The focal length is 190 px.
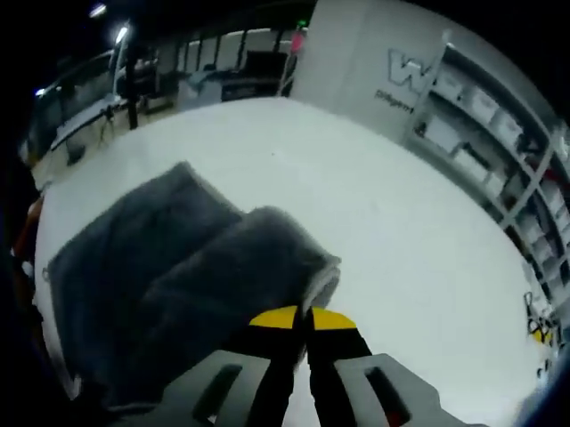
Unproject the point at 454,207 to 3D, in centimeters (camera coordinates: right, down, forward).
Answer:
(49.8, -4.4, 44.1)

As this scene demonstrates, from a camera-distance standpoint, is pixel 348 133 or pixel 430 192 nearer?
pixel 430 192

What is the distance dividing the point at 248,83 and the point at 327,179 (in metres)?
2.175

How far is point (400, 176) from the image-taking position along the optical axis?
18.03 inches

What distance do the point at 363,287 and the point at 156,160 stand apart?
1.419ft

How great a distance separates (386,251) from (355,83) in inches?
97.04

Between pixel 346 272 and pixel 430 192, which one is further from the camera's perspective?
pixel 430 192

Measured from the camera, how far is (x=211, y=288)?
0.149 meters

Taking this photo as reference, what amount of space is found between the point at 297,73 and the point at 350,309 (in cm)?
276.9

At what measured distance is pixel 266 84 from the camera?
76.51 inches

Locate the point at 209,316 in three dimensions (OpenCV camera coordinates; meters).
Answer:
(-0.071, 0.077, 0.129)

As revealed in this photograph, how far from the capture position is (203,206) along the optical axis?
225mm

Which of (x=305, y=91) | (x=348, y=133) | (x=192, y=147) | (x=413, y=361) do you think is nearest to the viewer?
(x=413, y=361)

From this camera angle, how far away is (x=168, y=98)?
2.775 meters

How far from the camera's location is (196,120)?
1.526ft

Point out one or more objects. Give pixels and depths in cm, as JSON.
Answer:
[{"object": "white table", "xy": [373, 222], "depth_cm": 29.4}, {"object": "grey towel", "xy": [177, 267], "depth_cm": 15.7}, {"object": "white counter", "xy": [392, 231], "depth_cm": 29.0}]

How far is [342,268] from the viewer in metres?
0.223

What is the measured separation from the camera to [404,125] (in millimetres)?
1824
